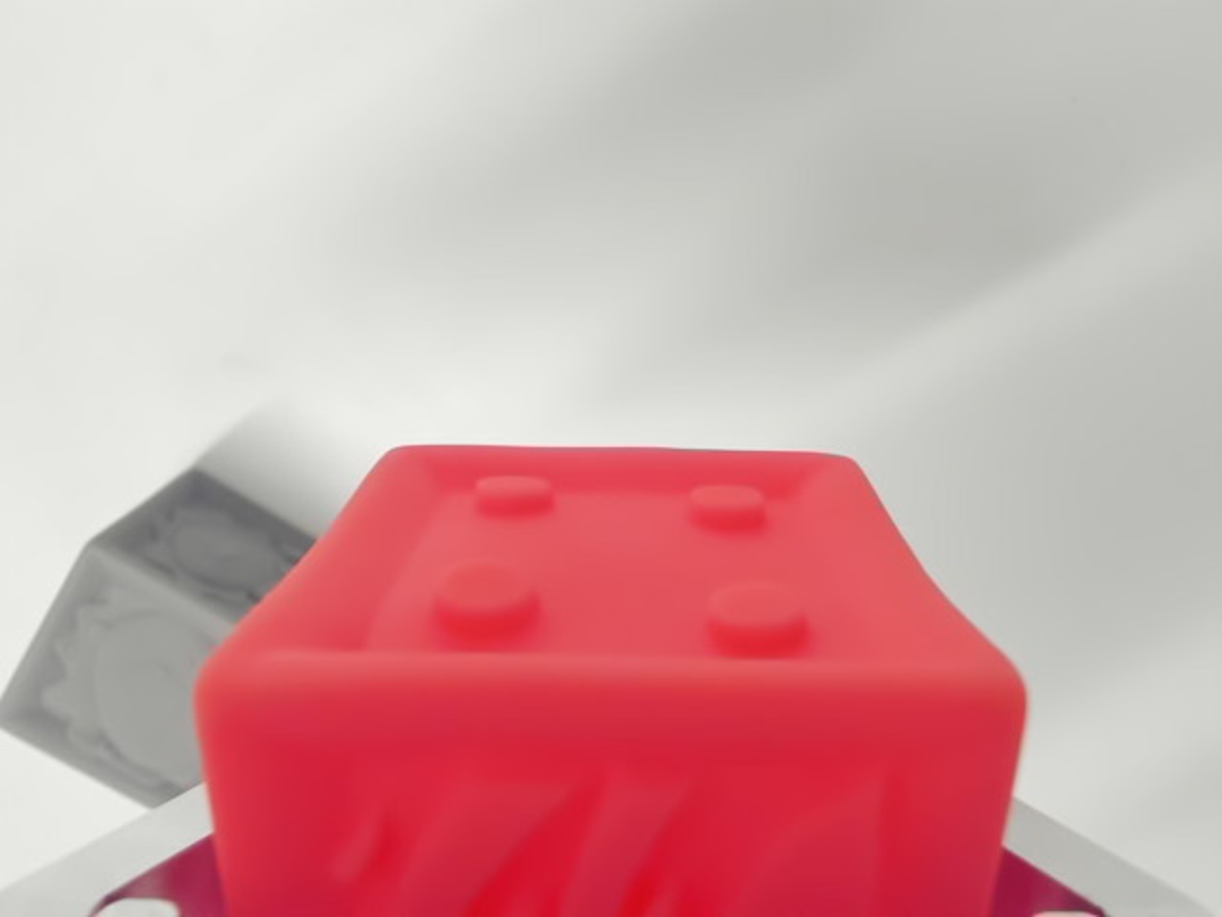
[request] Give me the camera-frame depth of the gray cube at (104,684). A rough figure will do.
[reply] About 22 cm.
